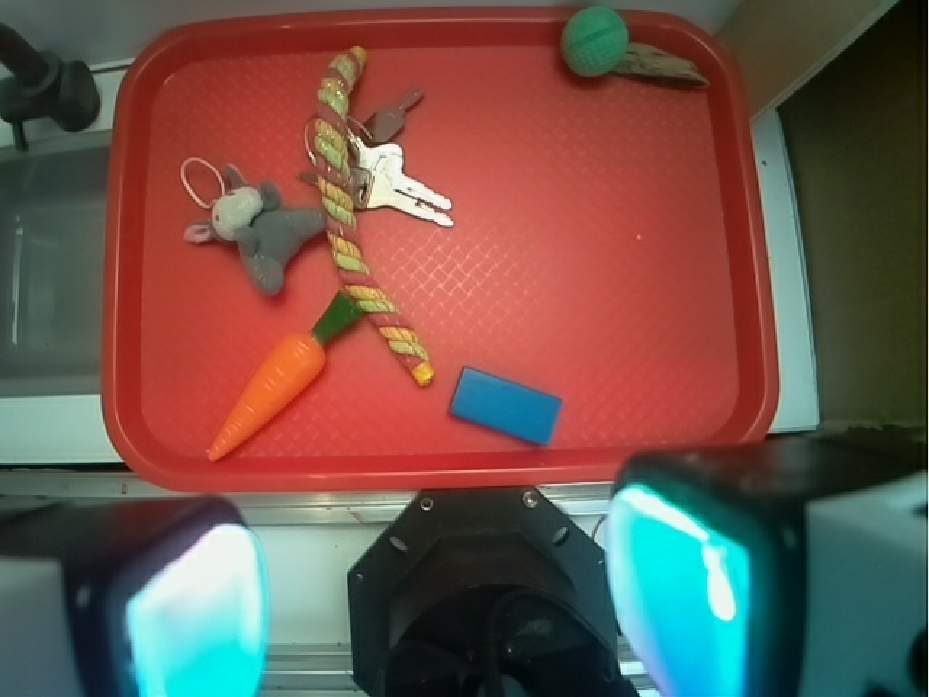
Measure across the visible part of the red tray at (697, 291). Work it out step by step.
Real size ≈ 41.9 cm
Edges: (107, 256), (764, 240)
Size in the image = √((764 - 107)² + (256 - 240)²) = 657 px
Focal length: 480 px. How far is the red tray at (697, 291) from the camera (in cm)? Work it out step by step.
Depth = focal length × real size / size in the image = 480 × 41.9 / 657 = 30.6 cm
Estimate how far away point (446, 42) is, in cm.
31.4
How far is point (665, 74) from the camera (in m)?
0.31
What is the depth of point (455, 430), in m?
0.29
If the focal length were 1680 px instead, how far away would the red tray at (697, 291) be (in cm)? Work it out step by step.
Depth = focal length × real size / size in the image = 1680 × 41.9 / 657 = 107.1 cm
